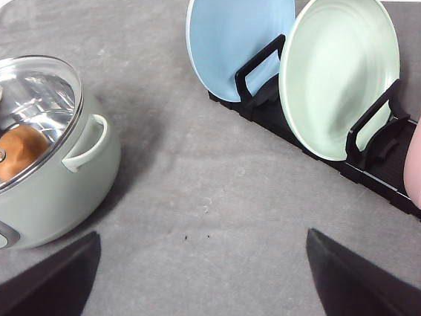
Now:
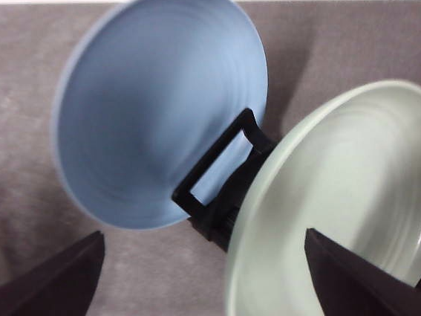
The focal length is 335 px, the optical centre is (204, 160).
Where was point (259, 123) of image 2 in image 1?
hidden
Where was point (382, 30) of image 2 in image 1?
hidden
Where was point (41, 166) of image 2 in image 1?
[130, 86]
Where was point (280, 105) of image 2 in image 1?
hidden
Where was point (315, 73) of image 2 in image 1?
hidden
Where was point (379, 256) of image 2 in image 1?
[356, 108]
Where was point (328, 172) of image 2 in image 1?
[330, 43]
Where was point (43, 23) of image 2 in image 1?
[128, 8]
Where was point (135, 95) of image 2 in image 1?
[223, 12]
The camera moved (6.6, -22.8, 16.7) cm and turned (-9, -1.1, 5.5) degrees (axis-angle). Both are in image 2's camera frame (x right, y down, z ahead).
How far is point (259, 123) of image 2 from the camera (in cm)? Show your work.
In image 1: hidden, so can't triangulate
Estimated depth ≈ 32.6 cm
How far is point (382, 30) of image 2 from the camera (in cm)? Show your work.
In image 1: hidden, so can't triangulate
Estimated depth ≈ 38.5 cm
